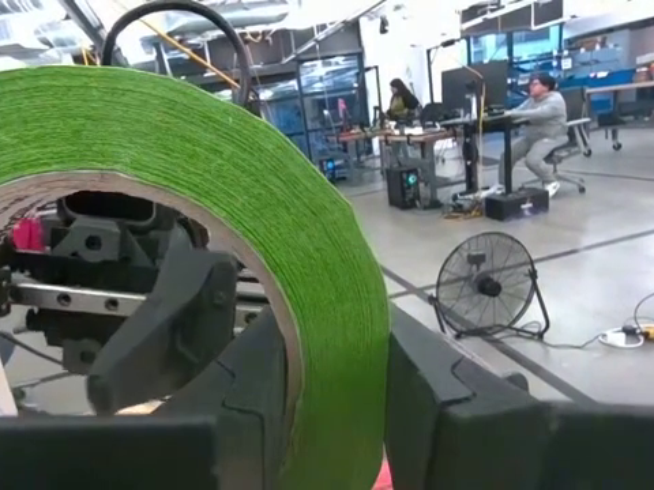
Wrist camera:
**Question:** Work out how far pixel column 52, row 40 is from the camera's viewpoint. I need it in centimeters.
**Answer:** Approx. 470.2 centimeters.

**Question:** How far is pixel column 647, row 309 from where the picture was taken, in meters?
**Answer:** Approx. 2.548 meters.

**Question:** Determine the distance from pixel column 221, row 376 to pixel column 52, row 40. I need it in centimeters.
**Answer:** Approx. 605.0 centimeters.

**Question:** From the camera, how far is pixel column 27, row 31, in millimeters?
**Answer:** Approx. 4499 millimeters.

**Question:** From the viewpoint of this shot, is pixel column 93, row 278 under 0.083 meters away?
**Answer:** No.

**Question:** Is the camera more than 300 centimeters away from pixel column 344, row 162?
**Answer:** Yes.

